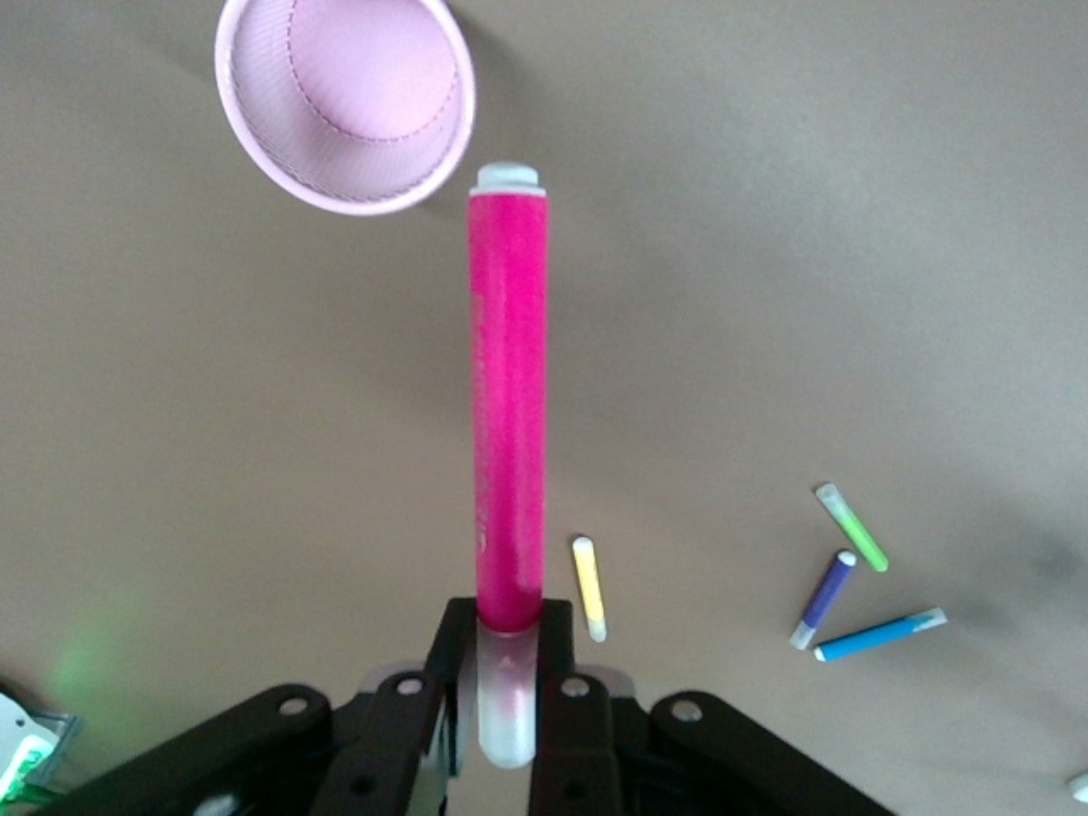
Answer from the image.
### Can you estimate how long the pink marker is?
Approximately 98 mm

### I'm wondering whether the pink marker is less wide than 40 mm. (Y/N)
Y

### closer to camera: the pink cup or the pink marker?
The pink marker

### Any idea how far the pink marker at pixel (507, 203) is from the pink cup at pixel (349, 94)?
Approximately 246 mm

